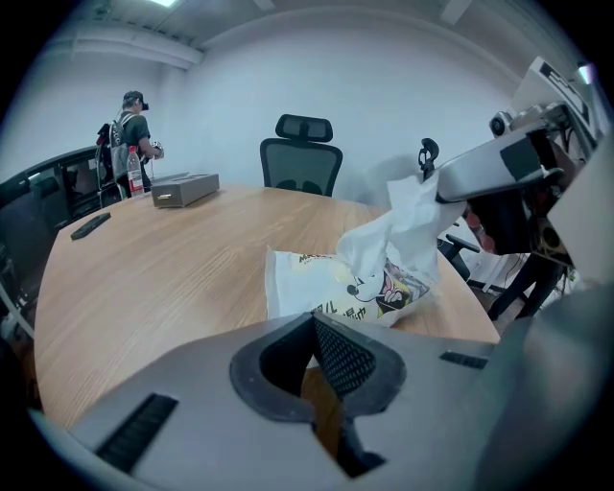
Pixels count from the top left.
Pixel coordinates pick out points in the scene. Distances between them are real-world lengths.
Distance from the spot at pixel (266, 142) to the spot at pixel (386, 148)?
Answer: 97.0 cm
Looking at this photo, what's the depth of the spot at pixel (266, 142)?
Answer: 77.2 cm
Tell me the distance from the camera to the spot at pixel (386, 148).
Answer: 101.7 cm
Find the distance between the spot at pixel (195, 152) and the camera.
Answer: 137.1 cm
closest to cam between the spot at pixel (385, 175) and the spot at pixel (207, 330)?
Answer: the spot at pixel (207, 330)
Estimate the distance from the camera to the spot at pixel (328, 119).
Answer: 101.8 cm
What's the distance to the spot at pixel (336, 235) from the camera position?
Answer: 27.8 cm
